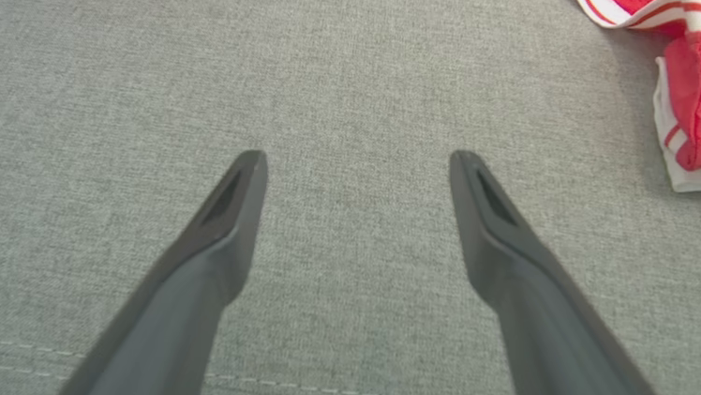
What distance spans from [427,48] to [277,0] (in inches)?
3.09

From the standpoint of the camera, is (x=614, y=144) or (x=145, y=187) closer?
(x=145, y=187)

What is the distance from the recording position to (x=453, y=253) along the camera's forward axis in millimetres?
169

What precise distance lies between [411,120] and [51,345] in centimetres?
15.2

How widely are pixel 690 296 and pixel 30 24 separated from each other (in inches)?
11.65

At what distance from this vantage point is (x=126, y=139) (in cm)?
17.3

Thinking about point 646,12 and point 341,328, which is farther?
point 646,12

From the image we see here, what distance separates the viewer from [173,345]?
0.07m

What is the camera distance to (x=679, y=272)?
17.5 centimetres

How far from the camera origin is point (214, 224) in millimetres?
84

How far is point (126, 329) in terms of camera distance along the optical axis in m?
0.07

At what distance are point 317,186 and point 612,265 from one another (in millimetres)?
113

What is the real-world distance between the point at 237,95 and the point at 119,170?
54 millimetres

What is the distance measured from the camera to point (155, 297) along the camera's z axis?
0.07 meters

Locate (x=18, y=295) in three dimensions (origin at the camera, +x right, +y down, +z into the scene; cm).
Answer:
(-10.9, 3.2, 15.1)

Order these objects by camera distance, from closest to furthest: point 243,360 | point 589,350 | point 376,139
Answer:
1. point 589,350
2. point 243,360
3. point 376,139

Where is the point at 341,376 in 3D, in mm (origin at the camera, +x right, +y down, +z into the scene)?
(-3, 58, 158)

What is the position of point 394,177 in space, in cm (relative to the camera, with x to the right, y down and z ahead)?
(1.7, -0.8, 17.8)

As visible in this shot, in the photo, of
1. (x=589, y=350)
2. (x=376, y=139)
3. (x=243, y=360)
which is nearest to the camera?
(x=589, y=350)

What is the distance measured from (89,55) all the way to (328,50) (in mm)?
105

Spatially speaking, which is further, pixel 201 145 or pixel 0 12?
pixel 0 12

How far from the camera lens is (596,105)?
204mm

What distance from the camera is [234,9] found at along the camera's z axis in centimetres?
21.2
